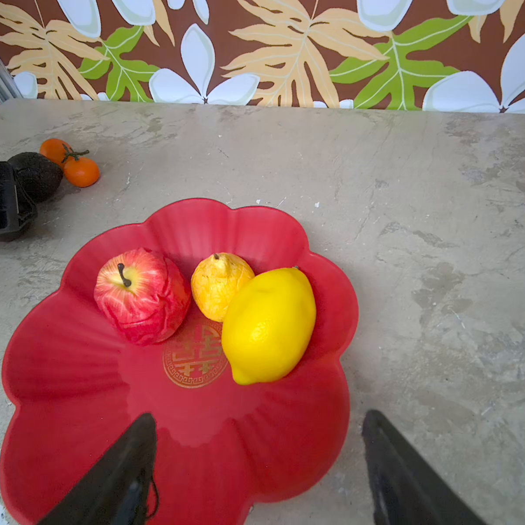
[request] If the red apple were knocked straight sideways toward the closer of the photo's left and right edges, which edge would it head for, right or left?
A) right
B) left
[reply] B) left
[request] Hit the red apple from its left side, as seen in the image: would it move toward the picture's middle?
A) no
B) yes
[reply] B) yes
